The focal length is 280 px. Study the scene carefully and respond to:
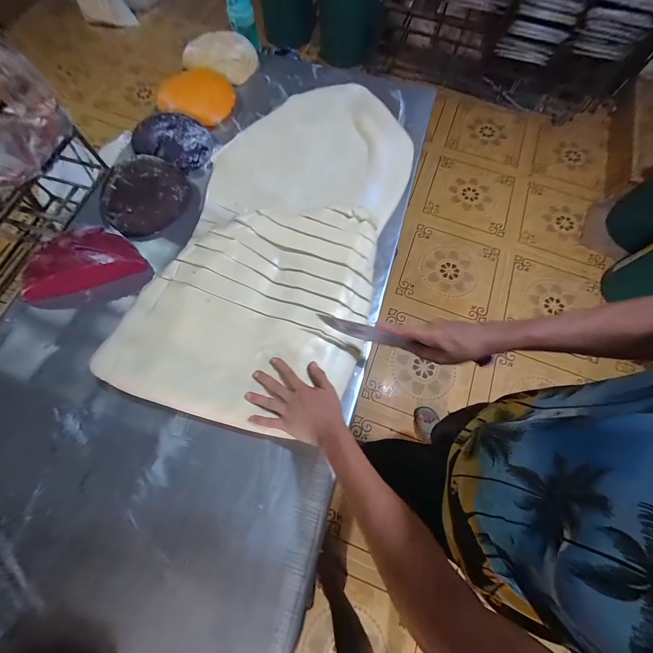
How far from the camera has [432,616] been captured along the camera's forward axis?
0.839 feet

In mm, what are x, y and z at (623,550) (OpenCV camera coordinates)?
(215, 162, 202)

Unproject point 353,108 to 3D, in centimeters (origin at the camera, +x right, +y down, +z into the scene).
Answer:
(7.2, -58.3, 74.7)

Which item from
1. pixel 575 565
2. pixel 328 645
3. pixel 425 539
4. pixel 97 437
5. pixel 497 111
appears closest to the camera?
pixel 575 565

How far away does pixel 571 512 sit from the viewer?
10.37 inches

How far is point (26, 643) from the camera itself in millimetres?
467

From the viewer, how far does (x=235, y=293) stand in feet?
1.950

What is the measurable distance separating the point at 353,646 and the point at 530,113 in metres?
2.839

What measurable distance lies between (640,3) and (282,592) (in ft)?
8.350

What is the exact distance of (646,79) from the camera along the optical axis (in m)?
1.604

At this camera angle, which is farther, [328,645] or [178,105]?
[328,645]

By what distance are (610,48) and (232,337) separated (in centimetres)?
237.2

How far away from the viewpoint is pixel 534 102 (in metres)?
1.772

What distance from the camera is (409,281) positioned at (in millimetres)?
1533

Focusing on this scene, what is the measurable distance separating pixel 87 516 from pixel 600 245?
236.3 cm

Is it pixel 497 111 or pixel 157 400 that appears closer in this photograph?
pixel 157 400

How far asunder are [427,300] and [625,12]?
1.590 metres

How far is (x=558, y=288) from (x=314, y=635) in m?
1.934

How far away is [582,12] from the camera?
1.353 metres

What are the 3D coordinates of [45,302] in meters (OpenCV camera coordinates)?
(-0.613, -0.053, 0.607)

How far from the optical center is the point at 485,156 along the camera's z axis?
1.768 metres

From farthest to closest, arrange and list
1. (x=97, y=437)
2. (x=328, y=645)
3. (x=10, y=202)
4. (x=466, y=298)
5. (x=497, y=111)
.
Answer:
(x=497, y=111) > (x=466, y=298) > (x=328, y=645) > (x=10, y=202) > (x=97, y=437)

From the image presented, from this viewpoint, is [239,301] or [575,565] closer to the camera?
[575,565]
